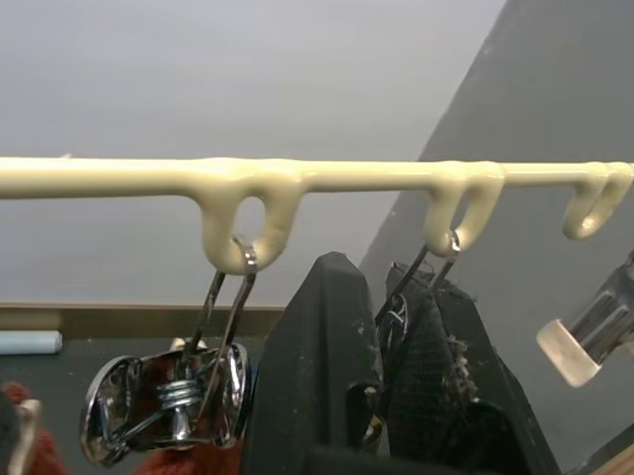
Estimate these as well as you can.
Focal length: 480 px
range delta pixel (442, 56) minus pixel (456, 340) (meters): 0.709
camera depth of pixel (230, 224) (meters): 0.081
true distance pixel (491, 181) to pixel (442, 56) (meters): 0.762
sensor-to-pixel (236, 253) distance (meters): 0.084
